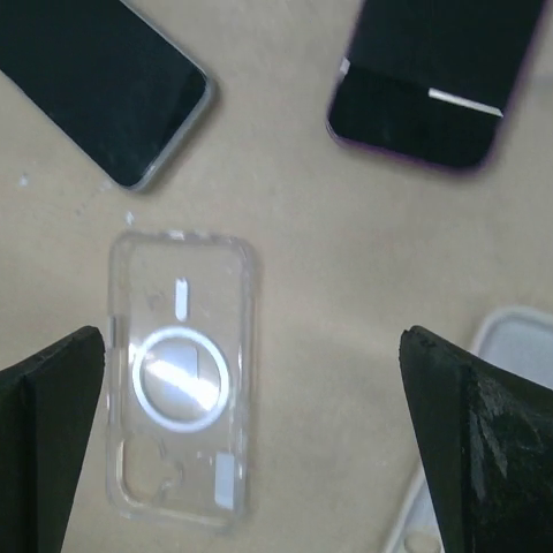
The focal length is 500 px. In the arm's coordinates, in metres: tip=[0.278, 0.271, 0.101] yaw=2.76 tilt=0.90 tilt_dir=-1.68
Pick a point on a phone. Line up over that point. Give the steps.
Phone: pixel (432, 62)
Going straight down, the gripper lands at: (316, 309)
Gap right in the picture: about 0.051 m
Gap up in the picture: about 0.103 m
Picture right, in the arm's axes = (cos(yaw), sin(yaw)) = (cos(2.76), sin(2.76)) = (-0.928, 0.372)
Picture up, in the arm's axes = (-sin(yaw), cos(yaw)) = (-0.372, -0.928)
Move = gap right * picture right + gap up * picture up = 0.051 * (-0.928, 0.372) + 0.103 * (-0.372, -0.928) = (-0.086, -0.077) m
Target = tip + move = (0.278, 0.271) + (-0.086, -0.077) = (0.192, 0.194) m
Distance to move = sqrt((-0.086)^2 + (-0.077)^2) = 0.115 m
Lined up to begin with (within 0.02 m)? 0.115 >= 0.02, so no
